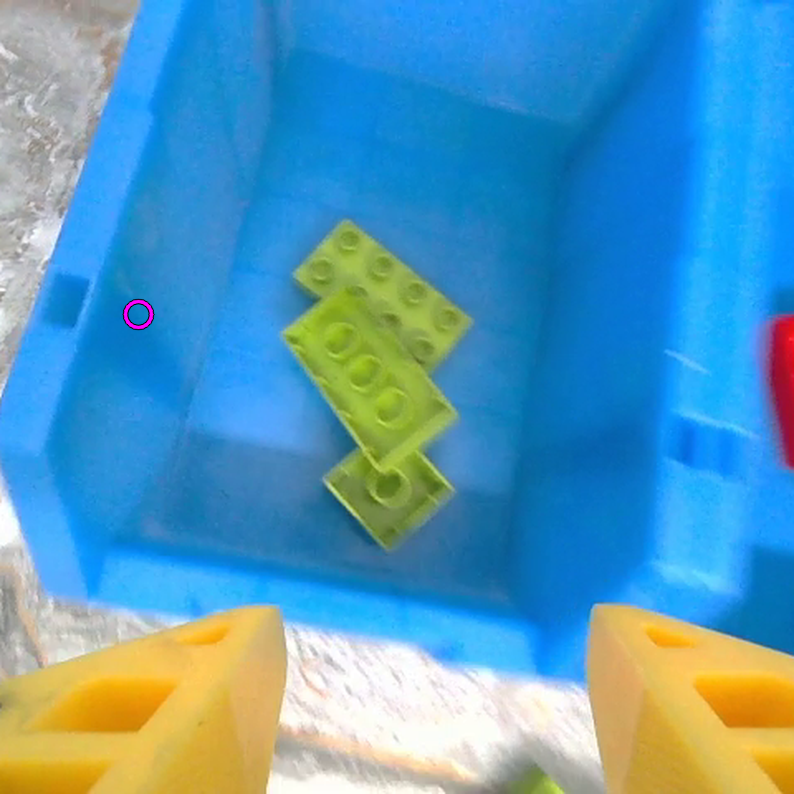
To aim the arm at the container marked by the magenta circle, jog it 2.9 in to the left and 0.8 in up.
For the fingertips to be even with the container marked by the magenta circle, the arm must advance 3.4 in.
